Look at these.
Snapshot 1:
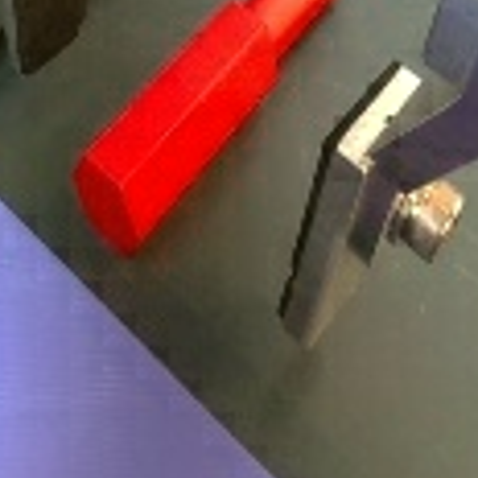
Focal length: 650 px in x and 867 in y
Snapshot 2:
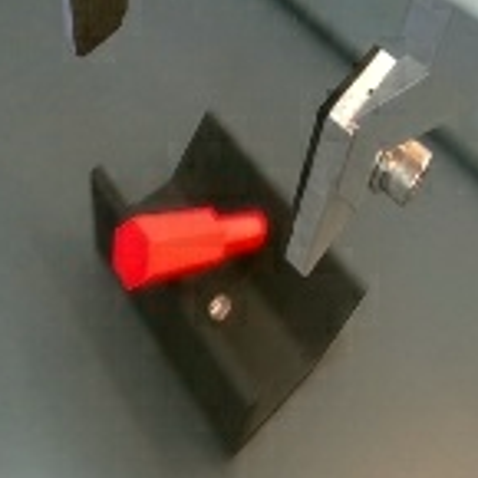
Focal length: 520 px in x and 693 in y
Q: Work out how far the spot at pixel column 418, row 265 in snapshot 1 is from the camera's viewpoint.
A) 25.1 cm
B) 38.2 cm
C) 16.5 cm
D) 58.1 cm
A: C
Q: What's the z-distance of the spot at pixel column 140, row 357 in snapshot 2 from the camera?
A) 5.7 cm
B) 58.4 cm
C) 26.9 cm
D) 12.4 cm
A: C
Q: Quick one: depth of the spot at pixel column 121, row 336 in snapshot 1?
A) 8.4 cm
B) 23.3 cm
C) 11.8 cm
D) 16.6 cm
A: A
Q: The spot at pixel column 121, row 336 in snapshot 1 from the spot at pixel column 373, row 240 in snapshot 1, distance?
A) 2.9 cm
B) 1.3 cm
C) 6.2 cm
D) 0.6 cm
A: C
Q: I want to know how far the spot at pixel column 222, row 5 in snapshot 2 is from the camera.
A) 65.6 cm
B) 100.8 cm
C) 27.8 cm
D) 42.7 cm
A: D
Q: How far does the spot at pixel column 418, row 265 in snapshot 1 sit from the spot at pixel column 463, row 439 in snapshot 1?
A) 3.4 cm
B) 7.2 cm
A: A
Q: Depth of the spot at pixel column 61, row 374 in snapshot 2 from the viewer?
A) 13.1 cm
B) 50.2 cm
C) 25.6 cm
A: C
